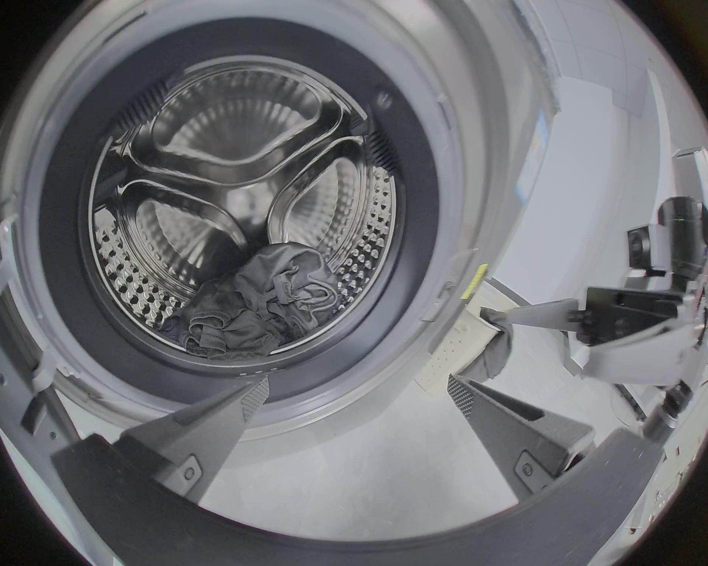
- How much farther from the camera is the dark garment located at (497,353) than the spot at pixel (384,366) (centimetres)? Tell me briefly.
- 15.8 centimeters more distance.
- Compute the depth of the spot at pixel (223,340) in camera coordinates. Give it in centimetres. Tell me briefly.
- 20.1 centimeters.
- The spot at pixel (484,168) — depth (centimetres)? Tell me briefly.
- Estimated at 13.1 centimeters.
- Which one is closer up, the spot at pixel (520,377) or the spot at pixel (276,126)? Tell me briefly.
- The closer one is the spot at pixel (276,126).
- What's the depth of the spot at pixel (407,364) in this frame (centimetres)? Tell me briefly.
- Around 28.8 centimeters.
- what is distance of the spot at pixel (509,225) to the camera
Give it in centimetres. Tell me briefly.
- Depth: 20.0 centimeters.
